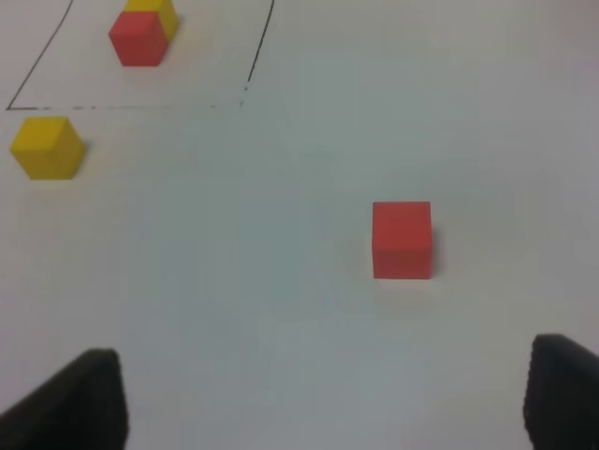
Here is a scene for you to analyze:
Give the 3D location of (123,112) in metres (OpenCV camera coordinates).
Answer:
(-0.175, -0.111, 0.563)

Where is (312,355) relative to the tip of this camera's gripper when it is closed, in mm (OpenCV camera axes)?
(4, 56, 258)

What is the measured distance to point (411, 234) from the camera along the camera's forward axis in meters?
0.39

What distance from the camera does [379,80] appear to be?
0.55 metres

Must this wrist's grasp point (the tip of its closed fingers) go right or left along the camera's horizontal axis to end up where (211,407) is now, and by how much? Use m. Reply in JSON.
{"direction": "left", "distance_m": 0.059}

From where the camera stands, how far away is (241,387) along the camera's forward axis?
1.211ft

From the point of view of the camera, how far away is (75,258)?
45.2cm

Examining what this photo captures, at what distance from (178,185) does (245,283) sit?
12.4 centimetres

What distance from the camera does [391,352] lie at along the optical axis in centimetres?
37.3

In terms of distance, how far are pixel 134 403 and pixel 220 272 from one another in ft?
0.36

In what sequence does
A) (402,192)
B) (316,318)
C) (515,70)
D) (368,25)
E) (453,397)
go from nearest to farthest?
(453,397)
(316,318)
(402,192)
(515,70)
(368,25)

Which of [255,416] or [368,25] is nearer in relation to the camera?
[255,416]

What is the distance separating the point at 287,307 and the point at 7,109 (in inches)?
15.08

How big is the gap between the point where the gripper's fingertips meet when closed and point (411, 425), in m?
0.25

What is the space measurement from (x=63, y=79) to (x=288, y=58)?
0.24m

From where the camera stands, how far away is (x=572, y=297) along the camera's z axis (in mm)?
385

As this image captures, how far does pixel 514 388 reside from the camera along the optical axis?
0.35 meters

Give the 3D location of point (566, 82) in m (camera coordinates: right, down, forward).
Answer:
(0.239, -0.129, 0.519)

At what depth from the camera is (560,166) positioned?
458 mm

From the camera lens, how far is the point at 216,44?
61.9 cm

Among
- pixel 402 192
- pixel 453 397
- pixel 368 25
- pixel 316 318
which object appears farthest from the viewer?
pixel 368 25

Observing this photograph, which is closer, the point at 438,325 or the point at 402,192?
the point at 438,325

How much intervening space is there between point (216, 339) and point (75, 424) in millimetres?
301

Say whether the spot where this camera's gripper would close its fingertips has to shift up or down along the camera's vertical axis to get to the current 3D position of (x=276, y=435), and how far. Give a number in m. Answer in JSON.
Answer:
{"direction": "down", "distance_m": 0.097}

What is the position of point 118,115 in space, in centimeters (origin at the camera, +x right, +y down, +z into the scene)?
(-17.9, -10.7, 55.9)

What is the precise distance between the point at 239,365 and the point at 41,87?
398 mm

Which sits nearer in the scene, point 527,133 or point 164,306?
point 164,306
